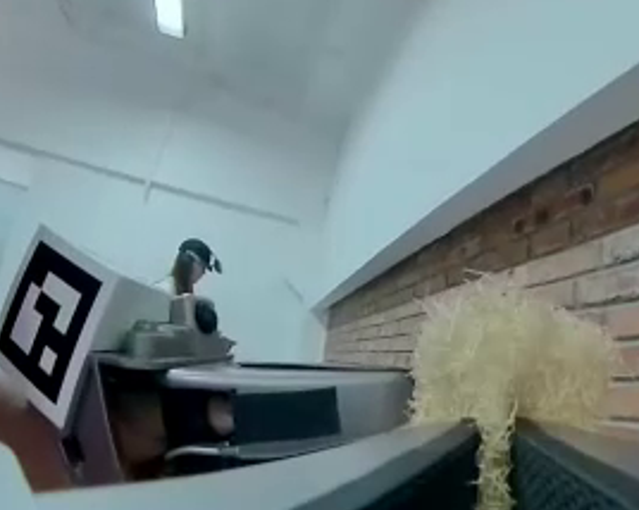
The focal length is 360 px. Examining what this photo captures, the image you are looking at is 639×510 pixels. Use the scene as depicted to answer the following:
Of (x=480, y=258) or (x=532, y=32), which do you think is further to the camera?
(x=480, y=258)

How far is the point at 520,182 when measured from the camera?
2.035ft

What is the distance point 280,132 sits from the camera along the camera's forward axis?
335.6cm

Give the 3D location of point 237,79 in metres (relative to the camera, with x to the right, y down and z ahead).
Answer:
(-0.814, -1.515, 3.267)

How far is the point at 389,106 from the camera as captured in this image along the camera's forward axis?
1.735 meters

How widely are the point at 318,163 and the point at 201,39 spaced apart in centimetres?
143.1

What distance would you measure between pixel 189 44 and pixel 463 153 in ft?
10.157

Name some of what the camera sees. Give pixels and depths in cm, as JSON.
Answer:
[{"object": "scrubber", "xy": [504, 351], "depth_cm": 9.4}]

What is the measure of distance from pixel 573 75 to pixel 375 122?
1672 mm

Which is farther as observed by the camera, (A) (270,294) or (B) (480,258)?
(A) (270,294)

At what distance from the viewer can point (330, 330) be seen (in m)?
2.704

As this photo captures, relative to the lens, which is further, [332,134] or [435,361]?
[332,134]

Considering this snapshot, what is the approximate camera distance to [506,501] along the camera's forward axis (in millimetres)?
87

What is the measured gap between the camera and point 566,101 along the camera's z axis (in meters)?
0.412

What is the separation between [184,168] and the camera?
3.169m

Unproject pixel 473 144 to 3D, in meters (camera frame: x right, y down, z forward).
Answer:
(0.311, -0.242, 0.703)

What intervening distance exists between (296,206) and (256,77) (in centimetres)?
117.7

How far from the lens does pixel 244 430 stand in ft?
0.508
